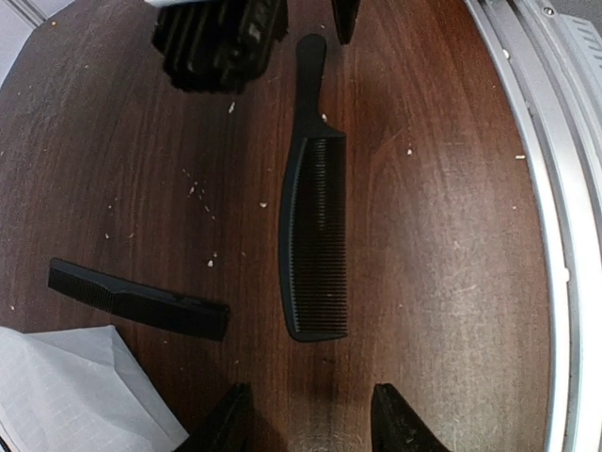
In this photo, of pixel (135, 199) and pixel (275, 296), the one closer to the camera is pixel (275, 296).
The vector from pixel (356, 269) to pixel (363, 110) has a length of 9 cm.
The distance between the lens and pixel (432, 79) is 18 cm.
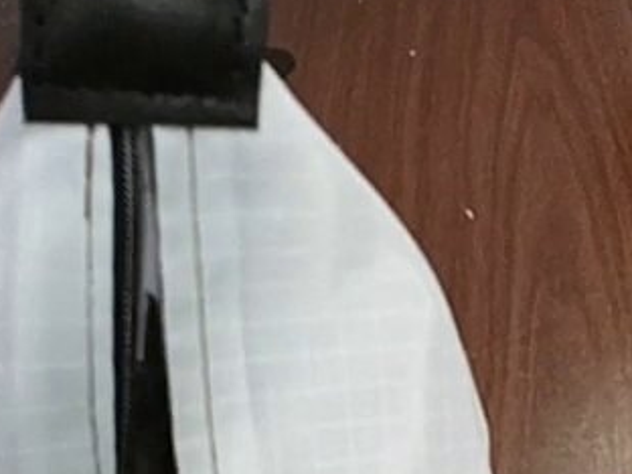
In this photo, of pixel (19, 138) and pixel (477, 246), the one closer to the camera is pixel (19, 138).
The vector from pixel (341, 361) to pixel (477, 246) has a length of 16 cm.
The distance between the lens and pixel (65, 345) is 8 cm.
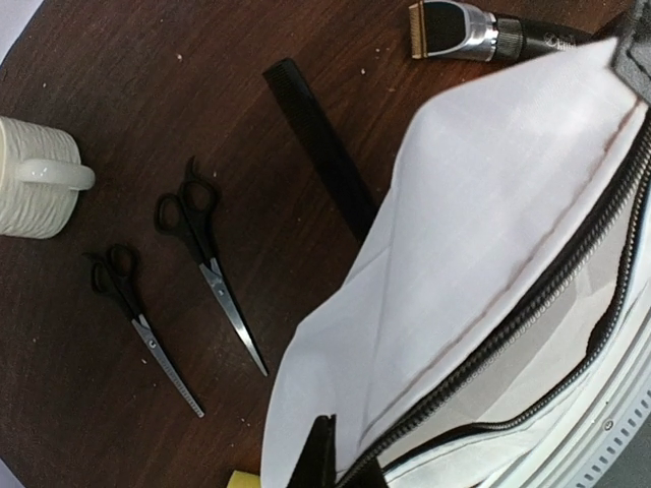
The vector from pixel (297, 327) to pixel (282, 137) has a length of 13 cm.
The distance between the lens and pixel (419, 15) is 19 cm.
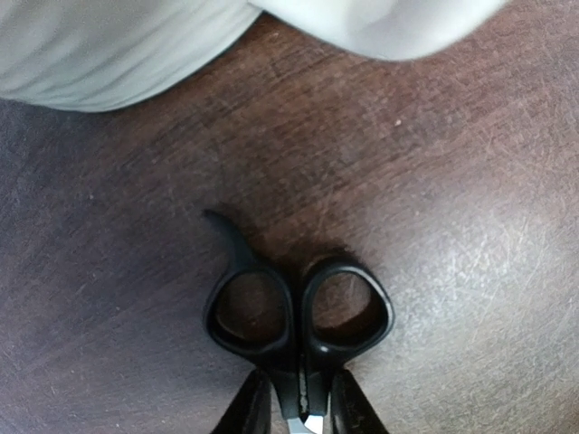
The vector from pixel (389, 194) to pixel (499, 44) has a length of 6 cm.
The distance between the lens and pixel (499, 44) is 7 cm.
